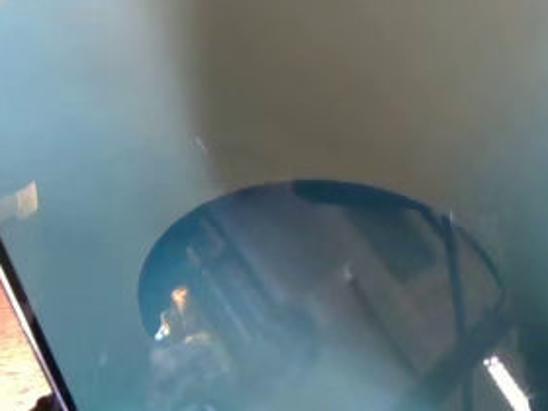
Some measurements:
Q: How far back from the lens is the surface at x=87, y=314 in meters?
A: 0.079
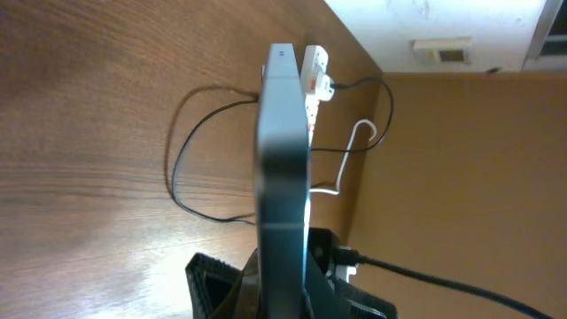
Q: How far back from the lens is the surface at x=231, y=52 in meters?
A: 0.430
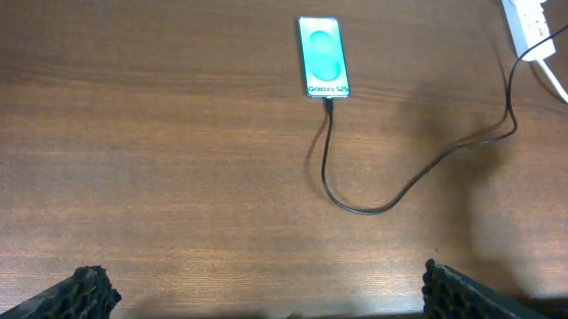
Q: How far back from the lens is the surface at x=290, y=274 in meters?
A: 0.432
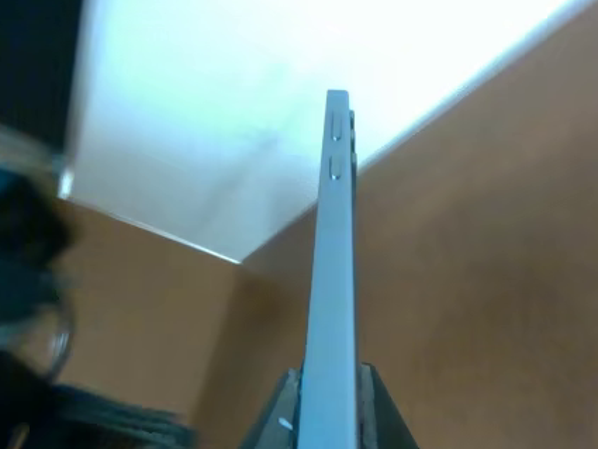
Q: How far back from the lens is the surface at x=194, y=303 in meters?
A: 0.905
